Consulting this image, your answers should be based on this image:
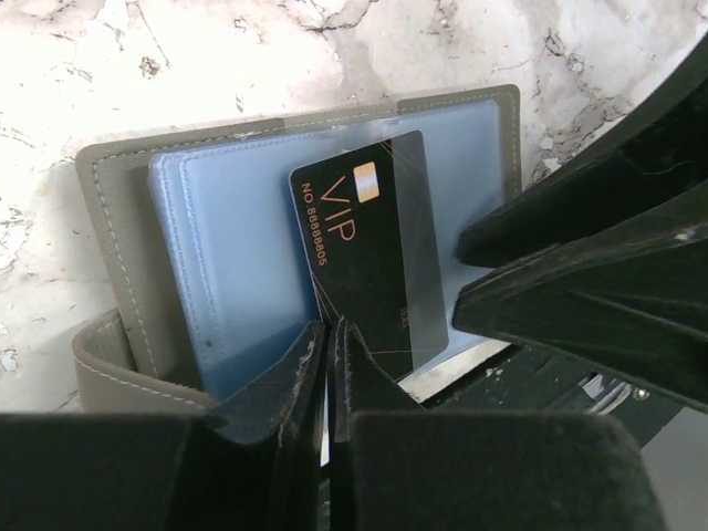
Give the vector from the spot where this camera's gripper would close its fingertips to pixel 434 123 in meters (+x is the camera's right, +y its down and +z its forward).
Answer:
(0.034, -0.069, 0.014)

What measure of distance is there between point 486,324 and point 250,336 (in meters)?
0.07

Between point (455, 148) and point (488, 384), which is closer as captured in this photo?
point (455, 148)

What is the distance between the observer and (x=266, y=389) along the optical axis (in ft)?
0.29

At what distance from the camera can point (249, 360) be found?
0.13m

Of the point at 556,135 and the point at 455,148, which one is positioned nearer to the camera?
the point at 455,148

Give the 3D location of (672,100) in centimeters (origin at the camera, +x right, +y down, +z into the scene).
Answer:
(9.2, -4.8, 13.7)

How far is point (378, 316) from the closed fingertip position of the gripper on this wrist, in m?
0.02

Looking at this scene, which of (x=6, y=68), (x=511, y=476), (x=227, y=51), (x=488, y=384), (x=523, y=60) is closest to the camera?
(x=511, y=476)

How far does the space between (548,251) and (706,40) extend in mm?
76

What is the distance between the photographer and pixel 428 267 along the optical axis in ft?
0.56

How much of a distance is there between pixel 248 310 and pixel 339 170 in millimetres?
48

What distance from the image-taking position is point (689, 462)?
1.143 ft

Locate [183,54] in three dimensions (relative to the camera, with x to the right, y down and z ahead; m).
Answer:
(-0.047, -0.058, 0.132)

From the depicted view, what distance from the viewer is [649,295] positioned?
0.13 m

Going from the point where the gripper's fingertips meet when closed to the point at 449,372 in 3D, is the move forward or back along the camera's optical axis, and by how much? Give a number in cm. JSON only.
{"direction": "forward", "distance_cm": 5.9}

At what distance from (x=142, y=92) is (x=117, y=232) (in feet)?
0.13

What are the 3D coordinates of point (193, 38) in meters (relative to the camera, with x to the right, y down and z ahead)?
(-0.045, -0.063, 0.133)

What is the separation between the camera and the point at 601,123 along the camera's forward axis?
0.23 m

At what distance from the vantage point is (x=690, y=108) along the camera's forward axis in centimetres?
13.4

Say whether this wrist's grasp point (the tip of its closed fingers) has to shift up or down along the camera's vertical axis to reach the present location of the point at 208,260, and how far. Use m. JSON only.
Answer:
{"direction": "up", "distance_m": 0.022}

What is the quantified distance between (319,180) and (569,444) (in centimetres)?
11.3

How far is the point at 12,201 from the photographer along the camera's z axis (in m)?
0.12

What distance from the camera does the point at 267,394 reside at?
8.7 cm

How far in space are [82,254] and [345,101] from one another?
0.305ft

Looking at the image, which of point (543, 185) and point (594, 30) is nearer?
point (543, 185)

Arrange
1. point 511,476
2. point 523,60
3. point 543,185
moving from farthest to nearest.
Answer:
point 523,60 → point 543,185 → point 511,476
